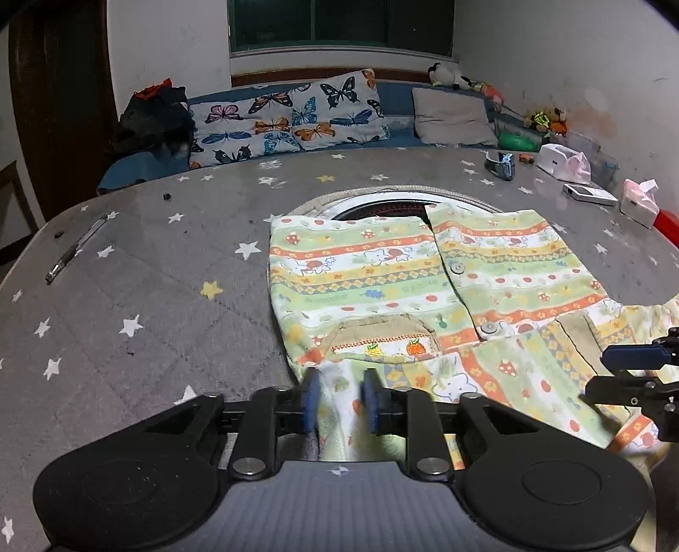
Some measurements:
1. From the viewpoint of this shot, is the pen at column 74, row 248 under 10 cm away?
No
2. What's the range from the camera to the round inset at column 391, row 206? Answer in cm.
36.4 cm
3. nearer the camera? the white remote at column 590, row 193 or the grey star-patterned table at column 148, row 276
The grey star-patterned table
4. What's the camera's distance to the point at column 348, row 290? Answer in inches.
9.8 in
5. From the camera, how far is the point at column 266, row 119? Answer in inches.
59.8 in
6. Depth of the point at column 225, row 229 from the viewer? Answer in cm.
31.8 cm
